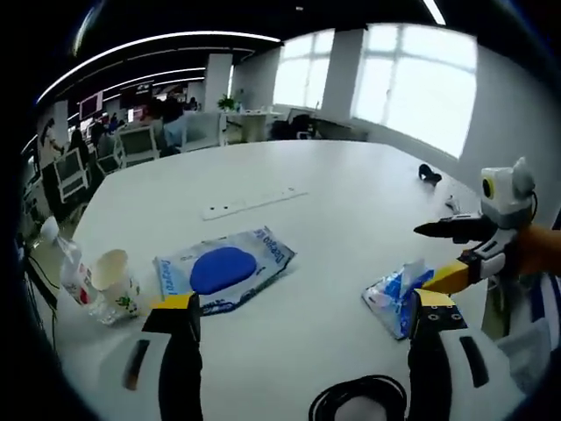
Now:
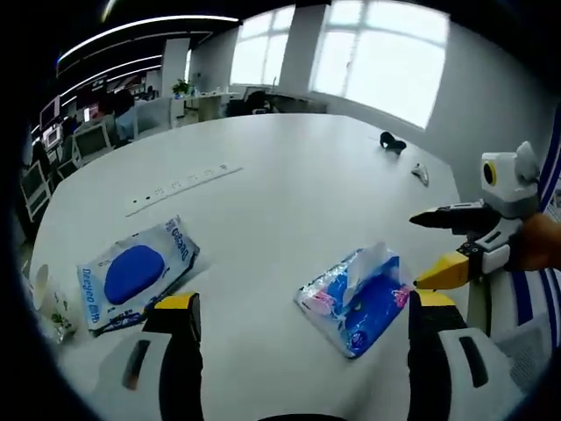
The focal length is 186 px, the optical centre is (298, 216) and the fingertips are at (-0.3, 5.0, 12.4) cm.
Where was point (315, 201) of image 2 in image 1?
[371, 225]
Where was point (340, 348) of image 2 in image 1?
[393, 332]
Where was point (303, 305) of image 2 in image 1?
[369, 299]
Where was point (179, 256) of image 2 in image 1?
[272, 259]
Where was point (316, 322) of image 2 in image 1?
[377, 312]
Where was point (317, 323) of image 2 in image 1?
[378, 314]
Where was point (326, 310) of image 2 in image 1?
[387, 302]
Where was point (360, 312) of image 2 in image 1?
[406, 307]
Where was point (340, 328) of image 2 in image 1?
[397, 315]
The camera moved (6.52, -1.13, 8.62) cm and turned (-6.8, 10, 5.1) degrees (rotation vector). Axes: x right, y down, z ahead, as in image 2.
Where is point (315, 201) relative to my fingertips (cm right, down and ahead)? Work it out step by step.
Match in image 1: (371, 225)
Lens distortion: too large to triangulate
Depth ≈ 36.7 cm
Right of the camera = (x - centre x) · depth / focal length = (315 - 298) · 36.7 / 186 = 3.4 cm
Down from the camera = (y - centre y) · depth / focal length = (201 - 216) · 36.7 / 186 = -3.0 cm
From the fingertips = (right, down, depth) - fingertips = (3.4, -3.0, 36.7) - (-0.3, 5.0, 12.4) = (3.7, -8.0, 24.3) cm
Would closing now pinch that exact spot? no
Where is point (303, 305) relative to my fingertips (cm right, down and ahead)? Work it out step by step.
Match in image 1: (369, 299)
Lens distortion: too large to triangulate
Depth ≈ 19.3 cm
Right of the camera ≈ 0.6 cm
Down from the camera ≈ 10.0 cm
From the fingertips = (right, down, depth) - fingertips = (0.6, 10.0, 19.3) - (-0.3, 5.0, 12.4) = (0.9, 5.0, 6.9) cm
Would closing now pinch that exact spot? no
